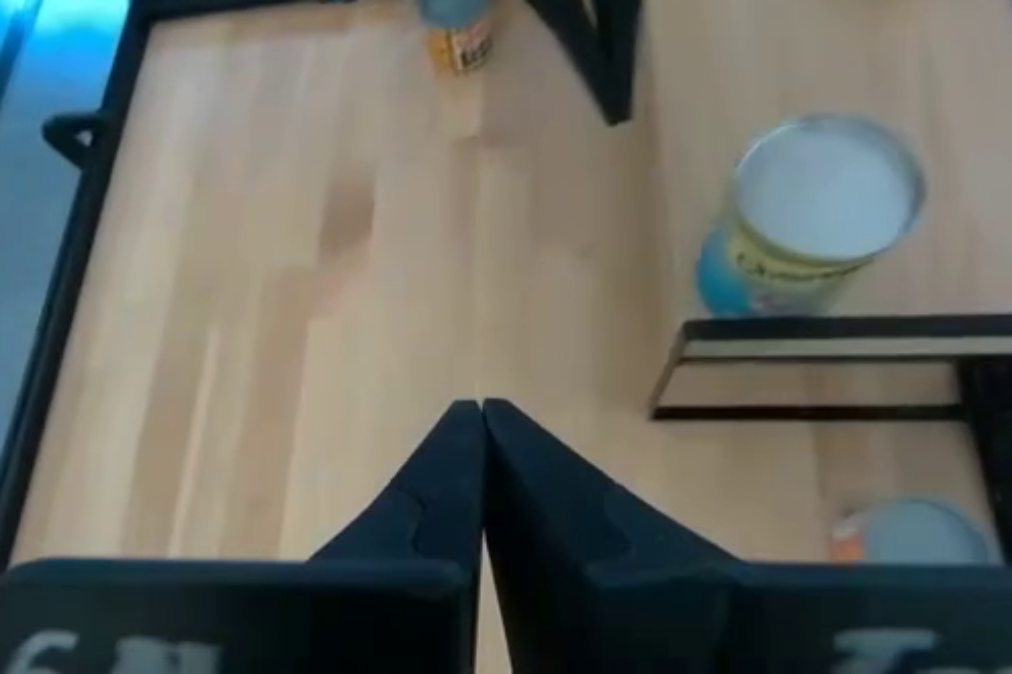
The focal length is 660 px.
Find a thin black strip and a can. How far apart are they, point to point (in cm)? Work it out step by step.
Thin black strip: at (27, 13), depth ≈ 225.9 cm
Can: at (826, 193), depth ≈ 26.4 cm
Offset across the image ≈ 179.4 cm
Depth offset = 225.9 − 26.4 = 199.5 cm
Straight-line distance = √(offset across the image² + depth offset²) = √(179.4² + 199.5²) = 268.3 cm
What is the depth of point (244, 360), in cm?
56.8
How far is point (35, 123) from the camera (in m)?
2.05
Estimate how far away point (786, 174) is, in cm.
26.9
